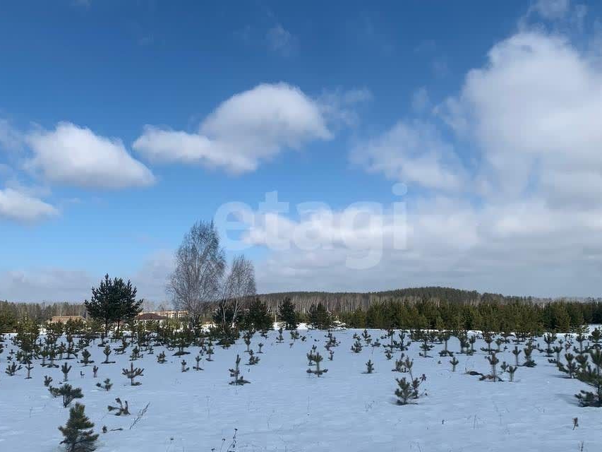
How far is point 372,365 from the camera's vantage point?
1815 centimetres

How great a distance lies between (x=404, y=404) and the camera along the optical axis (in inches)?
477

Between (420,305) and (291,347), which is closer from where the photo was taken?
(291,347)

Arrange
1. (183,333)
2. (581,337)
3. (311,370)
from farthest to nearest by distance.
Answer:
(183,333) > (581,337) > (311,370)

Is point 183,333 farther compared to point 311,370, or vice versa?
point 183,333

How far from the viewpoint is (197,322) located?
34661 mm

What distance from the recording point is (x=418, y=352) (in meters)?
25.0

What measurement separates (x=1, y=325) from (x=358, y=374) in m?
38.5

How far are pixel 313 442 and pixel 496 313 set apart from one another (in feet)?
130

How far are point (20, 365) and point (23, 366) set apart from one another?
275 cm

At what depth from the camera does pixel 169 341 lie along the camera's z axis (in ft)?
98.8

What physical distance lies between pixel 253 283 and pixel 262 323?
12863 mm

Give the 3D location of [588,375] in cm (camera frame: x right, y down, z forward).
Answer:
(762, 396, 1100)

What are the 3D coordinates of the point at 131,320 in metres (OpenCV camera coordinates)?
(-16.51, 9.30, 41.75)

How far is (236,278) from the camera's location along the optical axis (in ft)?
158

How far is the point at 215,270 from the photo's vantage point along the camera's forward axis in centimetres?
4481

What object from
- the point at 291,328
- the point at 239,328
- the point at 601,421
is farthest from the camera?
the point at 291,328

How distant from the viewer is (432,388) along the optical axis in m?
14.2

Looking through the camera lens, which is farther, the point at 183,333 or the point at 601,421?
the point at 183,333

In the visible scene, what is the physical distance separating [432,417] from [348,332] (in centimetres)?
3106

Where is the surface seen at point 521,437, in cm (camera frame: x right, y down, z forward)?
(450, 432, 851)

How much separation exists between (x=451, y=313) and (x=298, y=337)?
60.8 ft

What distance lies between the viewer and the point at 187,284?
42.3 meters
